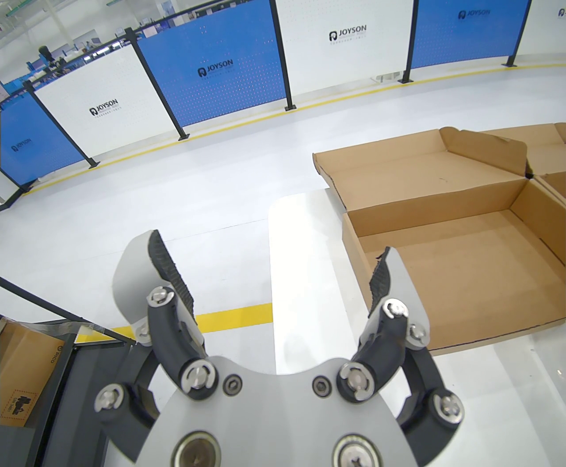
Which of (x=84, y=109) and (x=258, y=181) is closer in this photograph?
(x=258, y=181)

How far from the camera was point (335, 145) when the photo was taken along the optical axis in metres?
1.911

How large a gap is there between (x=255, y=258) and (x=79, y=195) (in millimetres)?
2566

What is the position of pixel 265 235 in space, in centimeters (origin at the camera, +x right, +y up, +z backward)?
(-5.2, 1.8, -139.8)

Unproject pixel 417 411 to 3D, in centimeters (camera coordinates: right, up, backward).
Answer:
(4.7, -5.7, -6.4)

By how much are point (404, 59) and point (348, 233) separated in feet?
10.562

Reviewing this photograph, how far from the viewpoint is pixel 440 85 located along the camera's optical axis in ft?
7.481

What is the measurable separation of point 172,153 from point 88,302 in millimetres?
1947

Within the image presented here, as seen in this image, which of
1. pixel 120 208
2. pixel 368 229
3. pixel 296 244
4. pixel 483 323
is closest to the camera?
pixel 483 323

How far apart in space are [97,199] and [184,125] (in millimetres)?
1438

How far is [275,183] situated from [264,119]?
1.452 meters

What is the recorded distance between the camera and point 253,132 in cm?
248.2

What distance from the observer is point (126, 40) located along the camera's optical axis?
2143 mm

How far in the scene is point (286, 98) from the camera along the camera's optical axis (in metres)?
2.636

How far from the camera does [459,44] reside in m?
2.183

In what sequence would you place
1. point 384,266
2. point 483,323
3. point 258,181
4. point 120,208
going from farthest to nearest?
1. point 120,208
2. point 258,181
3. point 483,323
4. point 384,266

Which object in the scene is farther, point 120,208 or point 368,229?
point 120,208

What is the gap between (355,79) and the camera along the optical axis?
247.3 centimetres

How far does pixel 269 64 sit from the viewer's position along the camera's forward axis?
2.340m

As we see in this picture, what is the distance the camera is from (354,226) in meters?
0.357

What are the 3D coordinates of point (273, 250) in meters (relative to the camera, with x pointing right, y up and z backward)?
(-0.001, -0.025, -0.409)

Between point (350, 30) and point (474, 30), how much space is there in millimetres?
1482

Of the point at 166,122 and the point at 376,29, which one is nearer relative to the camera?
the point at 376,29
